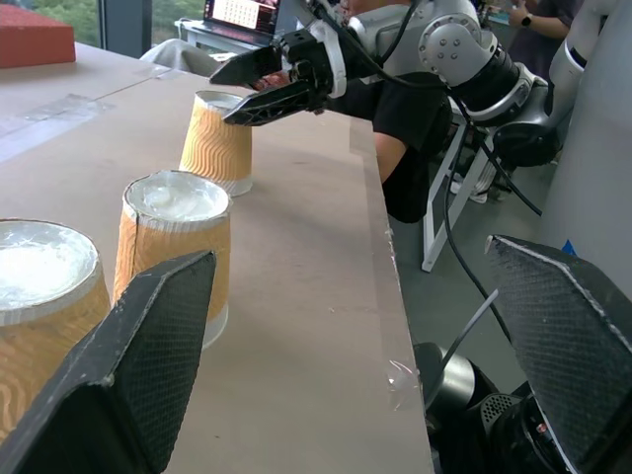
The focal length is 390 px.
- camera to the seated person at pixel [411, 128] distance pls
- 0.866 m
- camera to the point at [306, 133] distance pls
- 0.587 m
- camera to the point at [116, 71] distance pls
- 0.620 m
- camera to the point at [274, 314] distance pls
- 0.258 m
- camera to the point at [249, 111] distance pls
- 0.326 m
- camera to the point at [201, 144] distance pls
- 0.347 m
